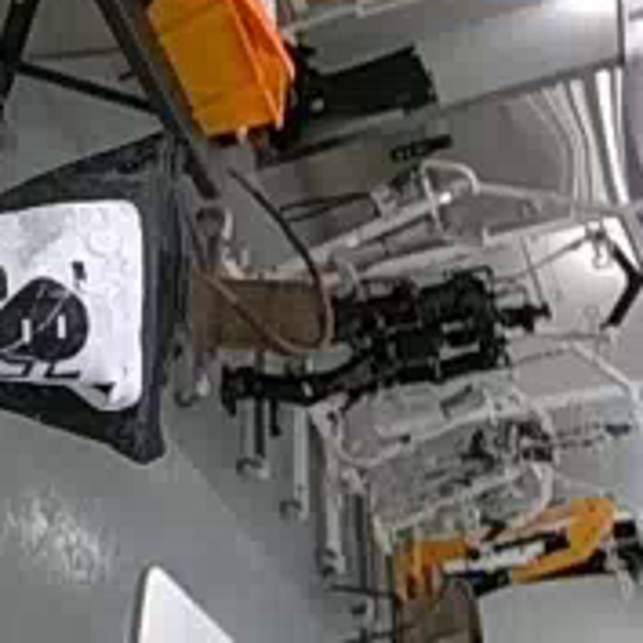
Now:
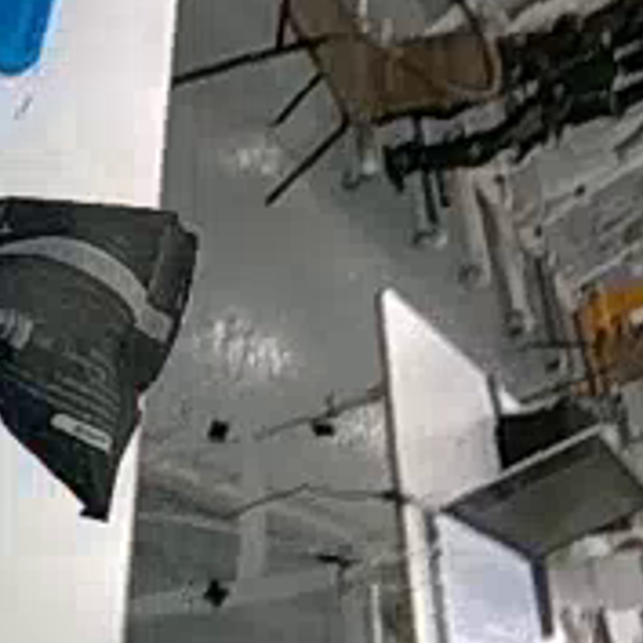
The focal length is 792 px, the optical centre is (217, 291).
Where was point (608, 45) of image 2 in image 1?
[437, 318]
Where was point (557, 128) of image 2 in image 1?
[386, 383]
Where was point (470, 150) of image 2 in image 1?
[302, 389]
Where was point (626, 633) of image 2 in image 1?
out of view
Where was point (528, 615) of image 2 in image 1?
out of view
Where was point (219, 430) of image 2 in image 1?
out of view
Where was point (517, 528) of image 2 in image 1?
out of view
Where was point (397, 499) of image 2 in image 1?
out of view
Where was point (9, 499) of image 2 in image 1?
out of view
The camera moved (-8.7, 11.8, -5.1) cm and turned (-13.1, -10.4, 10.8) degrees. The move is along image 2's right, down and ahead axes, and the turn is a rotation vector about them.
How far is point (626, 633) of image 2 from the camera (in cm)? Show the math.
Match in image 1: out of view, so can't triangulate
Depth by eye: about 157.4 cm
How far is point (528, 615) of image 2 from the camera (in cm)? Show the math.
Match in image 1: out of view, so can't triangulate
Depth by eye: about 118.0 cm
